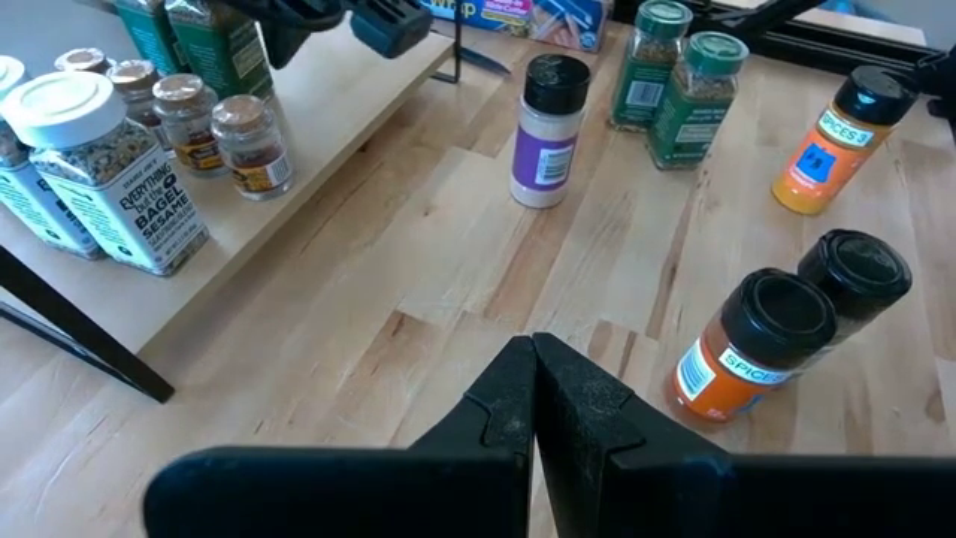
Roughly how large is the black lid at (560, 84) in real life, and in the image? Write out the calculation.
Real size ≈ 4.1 cm
Endpoints: (526, 81), (587, 87)
Apparent size = sqrt((587 - 526)^2 + (87 - 81)^2) = 61 px
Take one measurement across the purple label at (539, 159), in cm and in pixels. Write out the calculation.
Real size ≈ 4.3 cm
Endpoints: (515, 156), (570, 164)
Apparent size = sqrt((570 - 515)^2 + (164 - 156)^2) = 56 px
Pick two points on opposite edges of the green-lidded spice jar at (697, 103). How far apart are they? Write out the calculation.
Real size ≈ 5.2 cm
Endpoints: (666, 88), (724, 116)
Apparent size = sqrt((724 - 666)^2 + (116 - 88)^2) = 64 px
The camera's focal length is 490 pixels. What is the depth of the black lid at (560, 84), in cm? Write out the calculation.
Distance = focal length * real size / apparent size = 490 * 4.1 / 61 = 32.9 cm
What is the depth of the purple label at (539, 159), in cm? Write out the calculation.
Distance = focal length * real size / apparent size = 490 * 4.3 / 56 = 37.6 cm
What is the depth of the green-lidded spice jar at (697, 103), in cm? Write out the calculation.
Distance = focal length * real size / apparent size = 490 * 5.2 / 64 = 39.8 cm
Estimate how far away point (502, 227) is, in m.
0.390
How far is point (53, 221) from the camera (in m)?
0.267
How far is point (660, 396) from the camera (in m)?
0.308
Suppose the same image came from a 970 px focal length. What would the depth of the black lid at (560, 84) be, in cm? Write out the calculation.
Distance = focal length * real size / apparent size = 970 * 4.1 / 61 = 65.2 cm
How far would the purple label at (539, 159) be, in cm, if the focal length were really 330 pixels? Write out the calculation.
Distance = focal length * real size / apparent size = 330 * 4.3 / 56 = 25.3 cm
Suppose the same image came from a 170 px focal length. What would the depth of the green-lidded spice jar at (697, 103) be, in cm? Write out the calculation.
Distance = focal length * real size / apparent size = 170 * 5.2 / 64 = 13.8 cm
